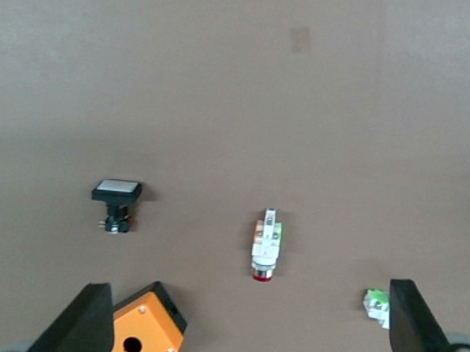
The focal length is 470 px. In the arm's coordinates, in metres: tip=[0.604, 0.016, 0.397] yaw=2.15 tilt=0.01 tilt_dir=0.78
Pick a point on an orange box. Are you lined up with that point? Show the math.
Orange box: pixel (149, 324)
Spot straight below the gripper: (275, 135)
Error right in the picture ≈ -0.143 m
Error up in the picture ≈ -0.202 m
Picture right, in the arm's axes = (cos(yaw), sin(yaw)) = (cos(2.15), sin(2.15)) = (-0.547, 0.837)
Picture up, in the arm's axes = (-sin(yaw), cos(yaw)) = (-0.837, -0.547)
Move = error right × picture right + error up × picture up = -0.143 × (-0.547, 0.837) + (-0.202) × (-0.837, -0.547) = (0.247, -0.009) m
Target = tip + move = (0.604, 0.016) + (0.247, -0.009) = (0.851, 0.007) m
Distance to move = √(0.247² + (-0.009)²) = 0.247 m
Lined up (within 0.02 m)? 0.247 ≥ 0.02, so no
